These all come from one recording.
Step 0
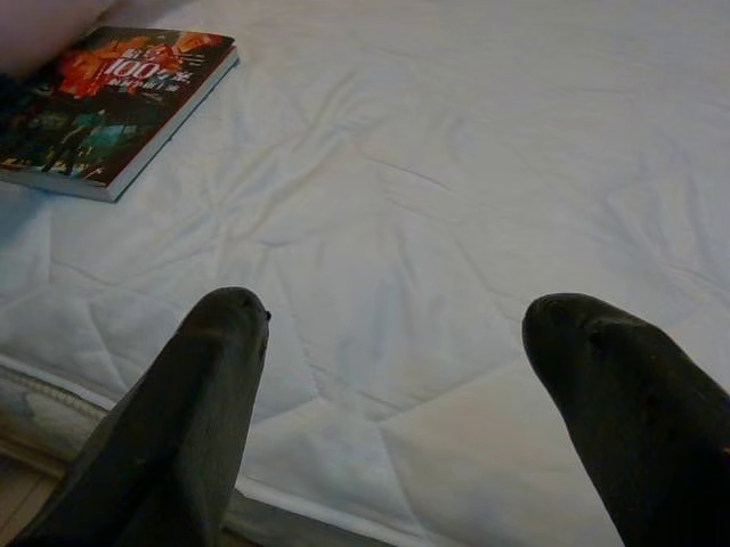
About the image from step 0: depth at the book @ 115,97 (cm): 37.2
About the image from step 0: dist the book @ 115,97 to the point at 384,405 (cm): 32.6
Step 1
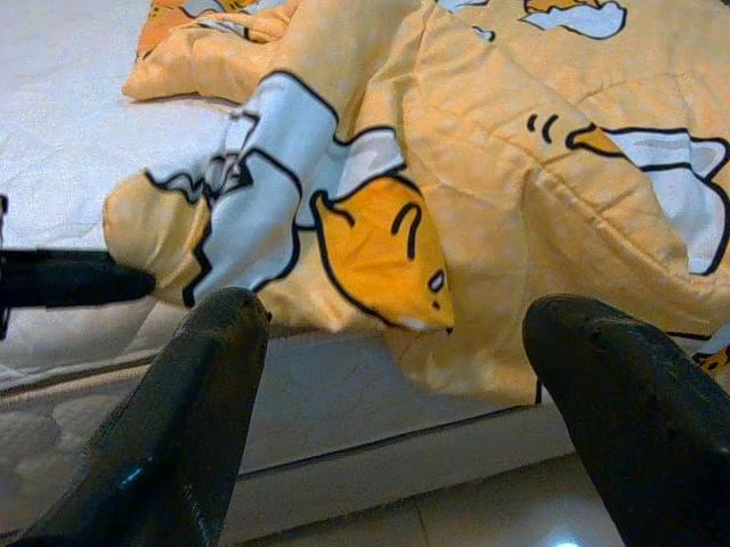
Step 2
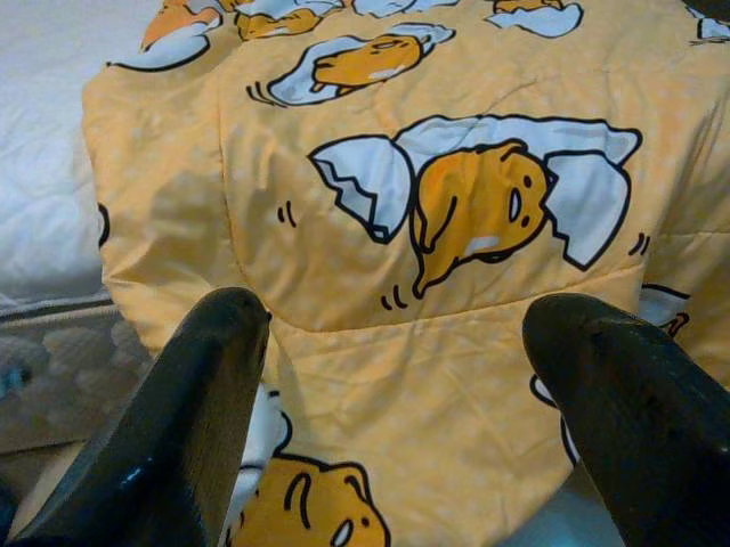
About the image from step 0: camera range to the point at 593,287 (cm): 27.3
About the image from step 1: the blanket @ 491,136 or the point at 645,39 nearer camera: blanket @ 491,136
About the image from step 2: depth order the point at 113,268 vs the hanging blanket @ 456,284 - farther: hanging blanket @ 456,284
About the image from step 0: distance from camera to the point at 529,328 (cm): 10.1
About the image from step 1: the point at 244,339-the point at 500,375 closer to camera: point at 244,339
